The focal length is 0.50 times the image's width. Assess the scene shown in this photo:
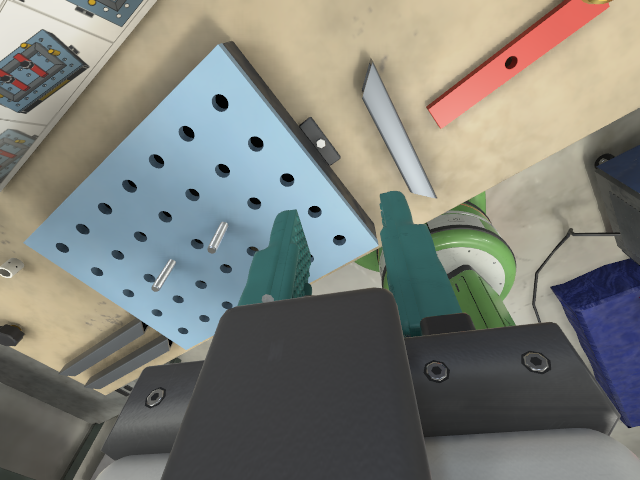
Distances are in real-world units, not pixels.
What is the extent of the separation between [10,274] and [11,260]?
22 mm

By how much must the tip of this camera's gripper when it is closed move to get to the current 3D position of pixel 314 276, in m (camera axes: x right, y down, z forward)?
(-0.018, 0.056, 0.286)

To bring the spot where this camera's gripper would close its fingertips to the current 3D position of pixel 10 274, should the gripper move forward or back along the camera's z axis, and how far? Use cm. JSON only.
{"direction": "forward", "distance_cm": 34.0}

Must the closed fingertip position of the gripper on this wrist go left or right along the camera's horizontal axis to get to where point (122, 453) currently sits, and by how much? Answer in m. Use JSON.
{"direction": "left", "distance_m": 0.051}

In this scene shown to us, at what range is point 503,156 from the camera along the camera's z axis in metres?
0.39

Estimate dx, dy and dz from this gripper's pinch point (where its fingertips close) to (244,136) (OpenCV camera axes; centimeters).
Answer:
(-8.8, -9.9, 17.9)

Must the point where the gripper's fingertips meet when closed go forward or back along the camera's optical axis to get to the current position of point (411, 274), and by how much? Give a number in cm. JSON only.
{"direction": "back", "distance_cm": 5.8}

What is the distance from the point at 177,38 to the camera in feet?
1.09

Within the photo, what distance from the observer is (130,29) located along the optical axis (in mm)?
323

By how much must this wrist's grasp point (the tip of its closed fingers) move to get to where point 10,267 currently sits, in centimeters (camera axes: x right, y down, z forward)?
(-47.6, 4.8, 33.9)

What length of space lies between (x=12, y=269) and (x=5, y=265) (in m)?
0.01

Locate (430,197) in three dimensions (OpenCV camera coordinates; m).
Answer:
(0.142, -0.055, 0.425)

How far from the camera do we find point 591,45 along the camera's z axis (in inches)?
12.72

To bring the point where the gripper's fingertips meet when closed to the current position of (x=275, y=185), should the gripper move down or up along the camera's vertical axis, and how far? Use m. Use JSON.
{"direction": "up", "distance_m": 0.054}

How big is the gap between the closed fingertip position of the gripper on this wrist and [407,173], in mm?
250

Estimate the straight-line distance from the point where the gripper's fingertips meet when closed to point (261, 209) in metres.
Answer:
0.24

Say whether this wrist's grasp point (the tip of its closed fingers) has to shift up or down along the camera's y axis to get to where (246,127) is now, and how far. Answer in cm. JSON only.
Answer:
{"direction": "up", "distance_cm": 10.6}

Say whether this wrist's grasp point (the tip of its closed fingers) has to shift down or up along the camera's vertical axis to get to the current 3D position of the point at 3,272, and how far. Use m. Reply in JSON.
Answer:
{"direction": "down", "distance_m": 0.056}

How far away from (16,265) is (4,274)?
0.02 meters

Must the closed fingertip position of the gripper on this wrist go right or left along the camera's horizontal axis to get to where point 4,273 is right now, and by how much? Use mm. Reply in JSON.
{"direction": "left", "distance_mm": 491}
